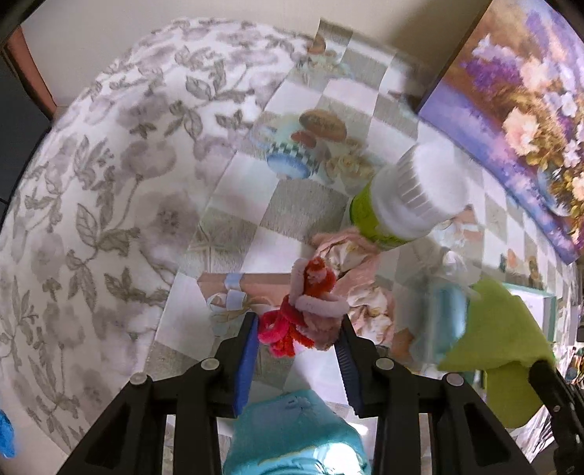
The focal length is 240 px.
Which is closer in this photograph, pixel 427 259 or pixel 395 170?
pixel 395 170

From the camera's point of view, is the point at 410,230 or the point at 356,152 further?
the point at 356,152

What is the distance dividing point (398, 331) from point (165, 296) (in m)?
0.210

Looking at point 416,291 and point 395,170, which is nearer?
point 395,170

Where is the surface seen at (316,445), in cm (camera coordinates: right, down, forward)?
(1.3, 10.5, 8.8)

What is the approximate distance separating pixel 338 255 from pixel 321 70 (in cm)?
26.0

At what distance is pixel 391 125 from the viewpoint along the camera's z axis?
0.264 meters

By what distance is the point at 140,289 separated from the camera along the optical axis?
0.173 meters

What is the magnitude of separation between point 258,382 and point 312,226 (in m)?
0.141

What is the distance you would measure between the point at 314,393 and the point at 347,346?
0.111 metres

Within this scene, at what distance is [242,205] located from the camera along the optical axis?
205 millimetres

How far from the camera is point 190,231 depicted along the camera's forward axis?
193 millimetres

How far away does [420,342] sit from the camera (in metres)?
0.195

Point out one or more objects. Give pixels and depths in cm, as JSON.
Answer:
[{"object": "tablecloth", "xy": [287, 208], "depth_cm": 21.2}]

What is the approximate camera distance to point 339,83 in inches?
10.65

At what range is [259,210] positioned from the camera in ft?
0.678

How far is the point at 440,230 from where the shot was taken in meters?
0.236

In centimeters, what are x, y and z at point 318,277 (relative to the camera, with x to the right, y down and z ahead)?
(1.2, 1.8, 10.9)
